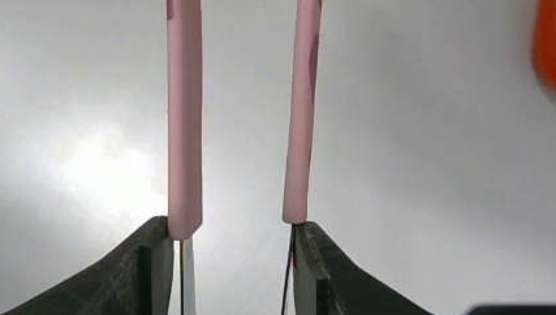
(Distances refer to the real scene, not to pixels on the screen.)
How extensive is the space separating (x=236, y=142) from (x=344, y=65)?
0.062 metres

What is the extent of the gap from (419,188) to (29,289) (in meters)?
0.206

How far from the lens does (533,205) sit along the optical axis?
0.264 meters

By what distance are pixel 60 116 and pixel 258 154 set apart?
0.100 meters

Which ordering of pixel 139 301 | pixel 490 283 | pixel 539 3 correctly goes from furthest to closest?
pixel 490 283, pixel 539 3, pixel 139 301

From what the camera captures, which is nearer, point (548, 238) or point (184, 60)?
point (184, 60)

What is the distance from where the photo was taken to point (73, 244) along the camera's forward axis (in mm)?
284

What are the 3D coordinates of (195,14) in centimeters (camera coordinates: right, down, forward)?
(-2.1, -3.6, 14.1)

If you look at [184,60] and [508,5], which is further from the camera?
[508,5]

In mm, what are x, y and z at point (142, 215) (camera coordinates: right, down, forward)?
(-68, 29, 279)

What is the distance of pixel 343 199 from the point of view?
0.270 meters

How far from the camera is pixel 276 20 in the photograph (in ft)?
0.850

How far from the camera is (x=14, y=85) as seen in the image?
273 mm

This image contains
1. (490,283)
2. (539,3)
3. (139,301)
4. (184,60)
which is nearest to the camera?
(139,301)

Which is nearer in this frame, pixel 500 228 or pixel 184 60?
pixel 184 60

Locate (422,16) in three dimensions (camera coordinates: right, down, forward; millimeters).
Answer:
(64, -63, 254)

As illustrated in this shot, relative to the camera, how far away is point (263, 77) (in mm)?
264

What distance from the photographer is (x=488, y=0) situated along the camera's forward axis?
0.251 meters

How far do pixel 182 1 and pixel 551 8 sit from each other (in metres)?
0.181

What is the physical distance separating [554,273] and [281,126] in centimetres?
14.5

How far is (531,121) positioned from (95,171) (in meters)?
0.207

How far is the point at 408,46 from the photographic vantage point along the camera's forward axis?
0.842 feet

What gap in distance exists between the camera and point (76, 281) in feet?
0.326
